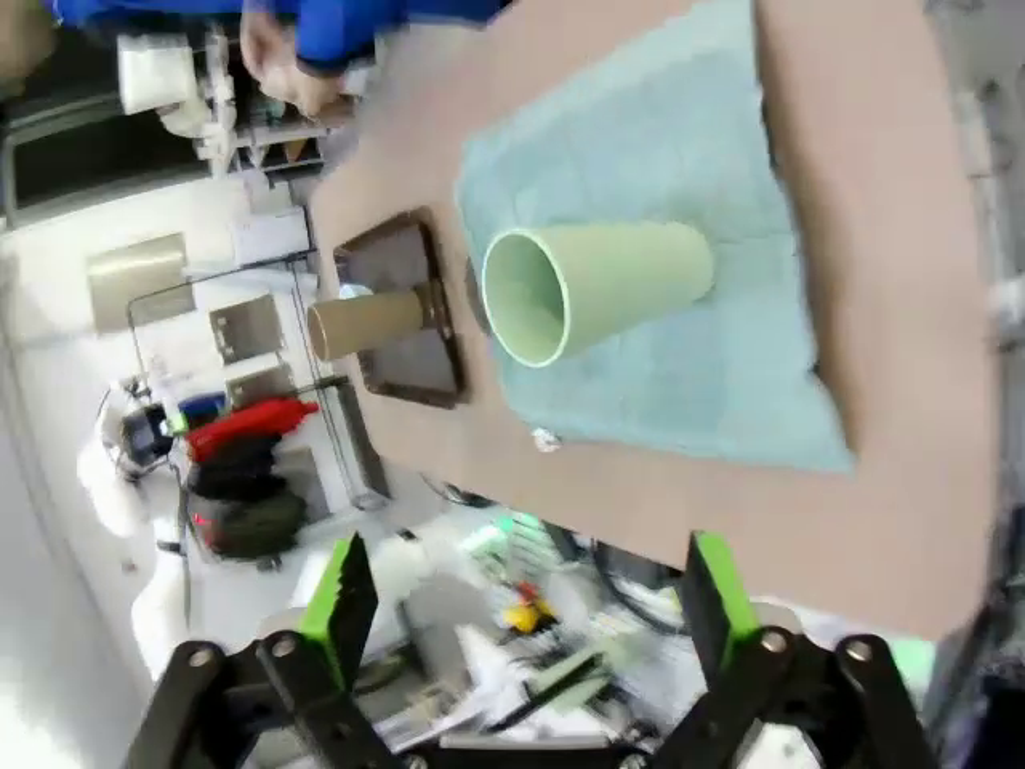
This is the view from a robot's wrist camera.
[request] If the arm picks up objects in order from the right of the image to the left, which does it grab first, the tan tumbler @ (354, 324) or the pale green tumbler @ (567, 287)?
[reply] The pale green tumbler
[request] To drag the pale green tumbler @ (567, 287) away from the tan tumbler @ (354, 324), should I pull it leftward in the picture?
[reply] No
